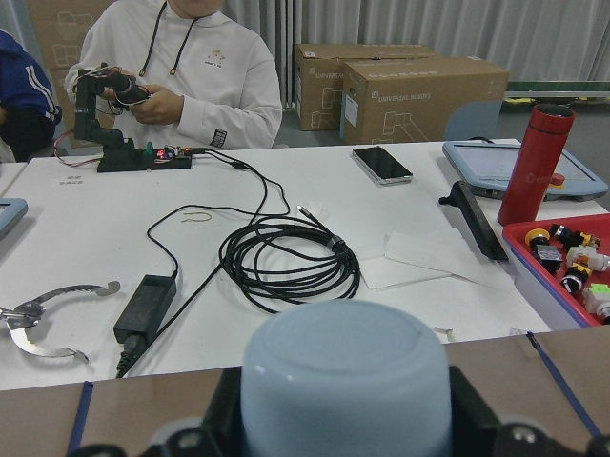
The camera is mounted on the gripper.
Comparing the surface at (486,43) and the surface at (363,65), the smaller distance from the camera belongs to the surface at (363,65).
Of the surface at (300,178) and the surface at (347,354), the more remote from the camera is the surface at (300,178).
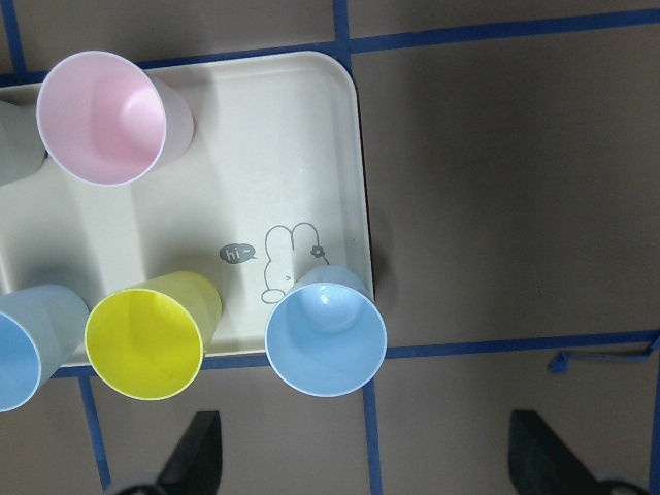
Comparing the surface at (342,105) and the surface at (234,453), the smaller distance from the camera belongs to the surface at (342,105).
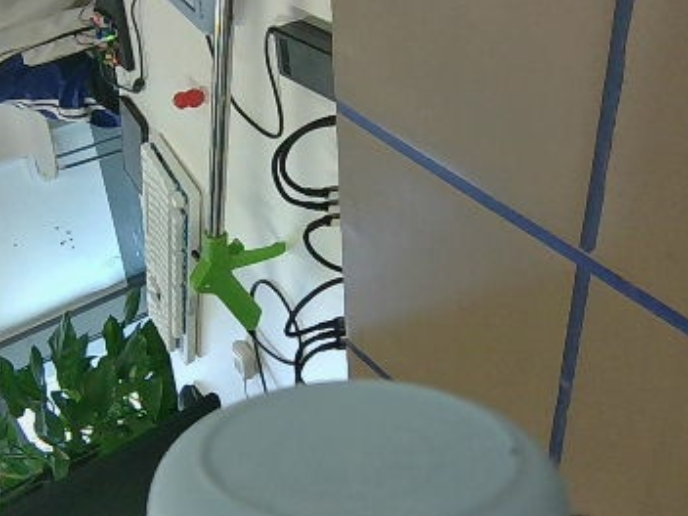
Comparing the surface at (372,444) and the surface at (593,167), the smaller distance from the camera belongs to the surface at (372,444).
